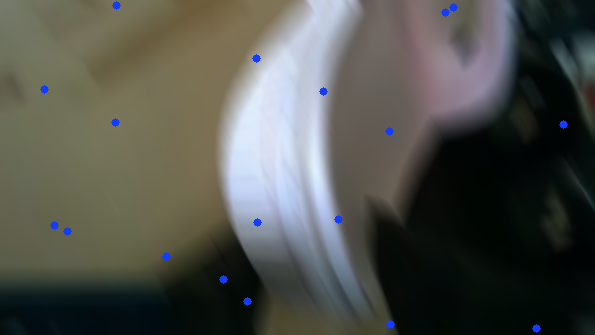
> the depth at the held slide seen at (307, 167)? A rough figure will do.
76mm
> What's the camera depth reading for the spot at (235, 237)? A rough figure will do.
78mm
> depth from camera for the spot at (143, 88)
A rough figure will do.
88mm
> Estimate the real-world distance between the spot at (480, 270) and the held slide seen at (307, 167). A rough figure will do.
44mm
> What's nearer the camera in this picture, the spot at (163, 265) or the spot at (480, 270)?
The spot at (480, 270)
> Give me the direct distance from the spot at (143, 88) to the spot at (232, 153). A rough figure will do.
36mm
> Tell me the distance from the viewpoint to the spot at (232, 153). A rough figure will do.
79mm
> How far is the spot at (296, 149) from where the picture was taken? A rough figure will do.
75mm
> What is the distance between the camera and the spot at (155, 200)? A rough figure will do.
88mm
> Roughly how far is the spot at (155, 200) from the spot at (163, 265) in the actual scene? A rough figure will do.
19mm
